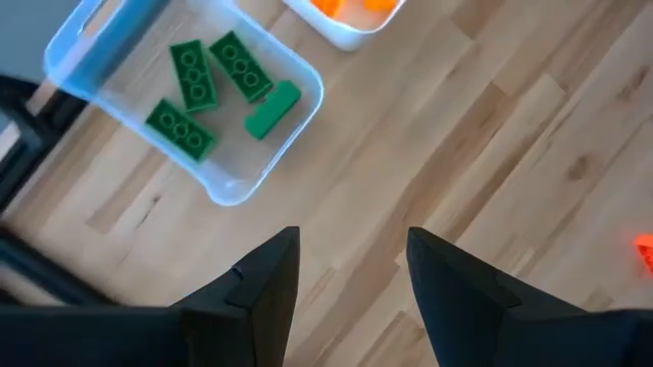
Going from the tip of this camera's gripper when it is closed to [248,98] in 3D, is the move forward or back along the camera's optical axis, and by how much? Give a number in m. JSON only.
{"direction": "forward", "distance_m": 0.218}

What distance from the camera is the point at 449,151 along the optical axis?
1.233 feet

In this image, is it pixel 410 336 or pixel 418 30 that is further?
pixel 410 336

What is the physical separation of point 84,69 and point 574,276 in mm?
579

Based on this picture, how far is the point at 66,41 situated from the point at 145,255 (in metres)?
0.212

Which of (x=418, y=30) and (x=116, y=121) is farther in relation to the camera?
(x=418, y=30)

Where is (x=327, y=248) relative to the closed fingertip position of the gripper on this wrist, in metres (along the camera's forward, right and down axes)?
(0.263, -0.012, 0.050)

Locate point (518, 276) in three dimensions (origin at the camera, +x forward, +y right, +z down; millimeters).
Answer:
(397, 230, 109)

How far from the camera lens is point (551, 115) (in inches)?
15.10

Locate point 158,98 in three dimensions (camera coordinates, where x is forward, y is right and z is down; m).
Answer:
(0.340, -0.176, -0.092)

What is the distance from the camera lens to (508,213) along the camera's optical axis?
0.389 metres

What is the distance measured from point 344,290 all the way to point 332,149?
0.527 ft

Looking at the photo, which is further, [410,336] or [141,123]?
[410,336]

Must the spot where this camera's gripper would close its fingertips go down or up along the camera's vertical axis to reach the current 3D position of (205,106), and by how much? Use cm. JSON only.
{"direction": "up", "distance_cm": 9.7}

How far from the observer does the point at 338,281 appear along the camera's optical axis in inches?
14.84

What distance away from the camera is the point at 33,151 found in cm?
31.7

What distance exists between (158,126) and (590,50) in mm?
485

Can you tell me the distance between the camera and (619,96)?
1.277 feet

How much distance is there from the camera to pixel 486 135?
14.89 inches

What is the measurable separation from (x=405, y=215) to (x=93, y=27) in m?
0.347

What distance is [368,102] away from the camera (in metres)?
0.362

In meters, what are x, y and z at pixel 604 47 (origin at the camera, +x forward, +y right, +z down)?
(0.383, 0.323, -0.163)

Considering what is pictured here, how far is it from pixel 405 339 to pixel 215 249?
9.64 inches

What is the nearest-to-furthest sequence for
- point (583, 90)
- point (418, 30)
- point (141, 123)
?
point (141, 123) < point (418, 30) < point (583, 90)

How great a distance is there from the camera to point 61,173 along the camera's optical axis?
1.108 feet

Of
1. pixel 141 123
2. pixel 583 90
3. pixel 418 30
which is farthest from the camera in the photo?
pixel 583 90

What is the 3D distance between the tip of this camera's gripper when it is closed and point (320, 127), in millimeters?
265
